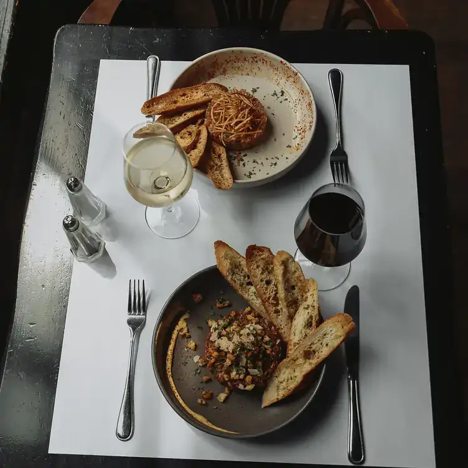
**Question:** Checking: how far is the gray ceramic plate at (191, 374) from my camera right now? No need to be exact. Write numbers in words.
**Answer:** Nine hundred thirty-three millimetres

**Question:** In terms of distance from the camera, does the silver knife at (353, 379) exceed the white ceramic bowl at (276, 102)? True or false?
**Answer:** False

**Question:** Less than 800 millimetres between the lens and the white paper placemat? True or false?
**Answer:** False

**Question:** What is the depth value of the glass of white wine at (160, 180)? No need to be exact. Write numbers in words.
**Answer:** Nine hundred thirty-three millimetres

